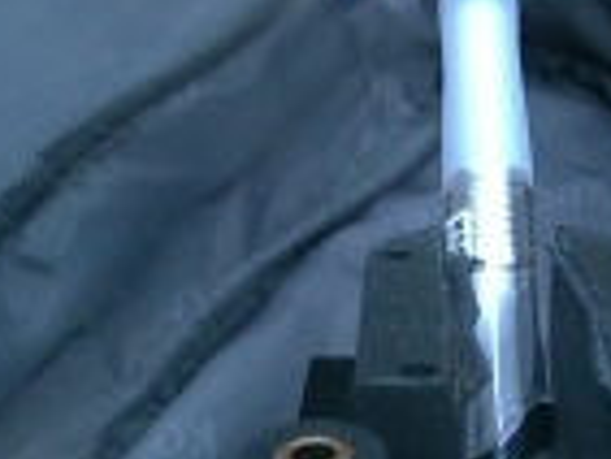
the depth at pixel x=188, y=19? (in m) 0.175 m or so.
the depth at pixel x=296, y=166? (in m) 0.191 m or so.
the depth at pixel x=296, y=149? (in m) 0.192 m or so.
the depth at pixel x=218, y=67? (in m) 0.174 m or so.
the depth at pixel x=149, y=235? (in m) 0.171 m or so.
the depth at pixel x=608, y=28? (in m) 0.188 m or so.
